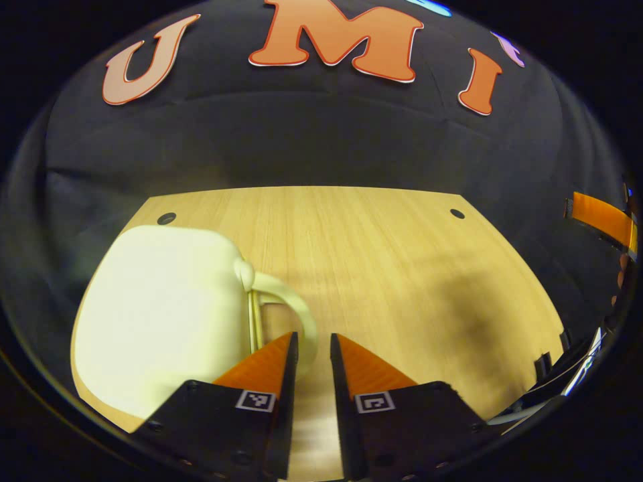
Point (x=463, y=181) — depth? I need it in millimetres.
612mm
Point (x=378, y=388) — depth? I need it in millimetres.
65mm
Point (x=377, y=94) — depth? I need it in millimetres.
371mm
